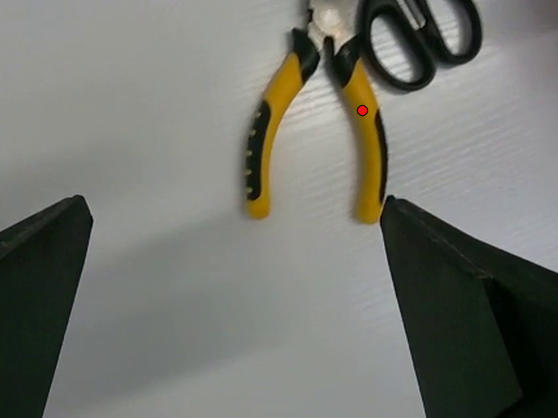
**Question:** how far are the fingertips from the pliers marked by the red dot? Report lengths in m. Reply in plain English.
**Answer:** Straight-line range from the fingertips to the pliers marked by the red dot: 0.130 m.

